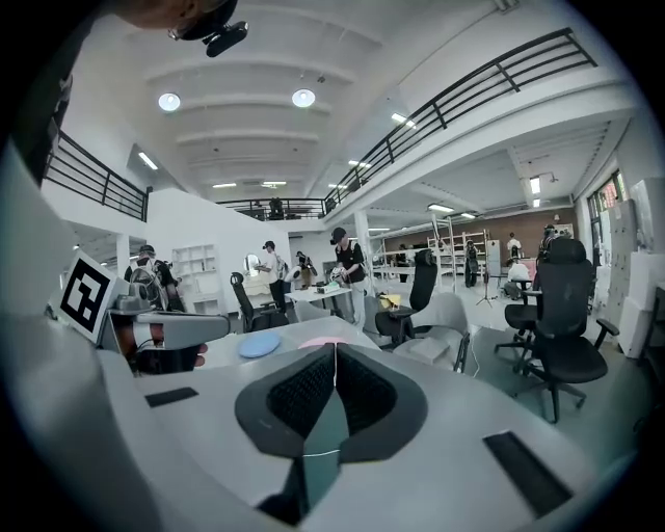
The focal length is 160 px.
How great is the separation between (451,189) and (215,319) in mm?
4883

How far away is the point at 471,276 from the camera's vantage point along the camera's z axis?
13.698ft

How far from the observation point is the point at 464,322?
2.860ft

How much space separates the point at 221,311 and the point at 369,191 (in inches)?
174.59

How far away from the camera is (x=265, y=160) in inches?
231.62

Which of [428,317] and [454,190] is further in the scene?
[454,190]

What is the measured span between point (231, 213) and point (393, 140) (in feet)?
14.01

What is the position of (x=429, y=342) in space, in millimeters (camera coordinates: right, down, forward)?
(690, 562, 986)

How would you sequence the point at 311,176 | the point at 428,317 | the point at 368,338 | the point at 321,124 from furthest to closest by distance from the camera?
the point at 311,176
the point at 321,124
the point at 428,317
the point at 368,338

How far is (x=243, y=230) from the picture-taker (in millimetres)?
3698

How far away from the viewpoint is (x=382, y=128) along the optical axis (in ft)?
14.20

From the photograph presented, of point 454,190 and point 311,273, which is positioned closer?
point 454,190

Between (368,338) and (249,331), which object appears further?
(249,331)

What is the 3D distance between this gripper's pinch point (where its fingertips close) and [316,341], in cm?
75.2

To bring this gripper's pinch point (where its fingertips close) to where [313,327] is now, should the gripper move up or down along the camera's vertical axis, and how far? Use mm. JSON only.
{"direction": "down", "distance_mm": 361}

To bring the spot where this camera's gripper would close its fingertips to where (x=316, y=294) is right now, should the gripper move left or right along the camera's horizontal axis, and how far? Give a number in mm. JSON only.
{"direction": "left", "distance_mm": 232}

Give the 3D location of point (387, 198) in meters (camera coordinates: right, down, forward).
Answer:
(1.214, -1.600, 3.454)

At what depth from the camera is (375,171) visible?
12.100 ft

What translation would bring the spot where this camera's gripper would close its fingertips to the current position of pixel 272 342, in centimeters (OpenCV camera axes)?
(-36.4, 39.5, 72.4)

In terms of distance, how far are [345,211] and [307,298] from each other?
3.65 metres

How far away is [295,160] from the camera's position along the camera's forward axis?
640.6cm

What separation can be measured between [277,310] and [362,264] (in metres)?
1.27

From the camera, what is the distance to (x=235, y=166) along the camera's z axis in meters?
5.69

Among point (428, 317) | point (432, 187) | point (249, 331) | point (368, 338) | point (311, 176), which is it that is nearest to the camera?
point (368, 338)

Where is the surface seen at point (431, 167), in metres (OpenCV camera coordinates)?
(1.501, -1.546, 1.991)

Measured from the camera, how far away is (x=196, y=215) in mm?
3092

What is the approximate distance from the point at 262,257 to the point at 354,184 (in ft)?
11.22
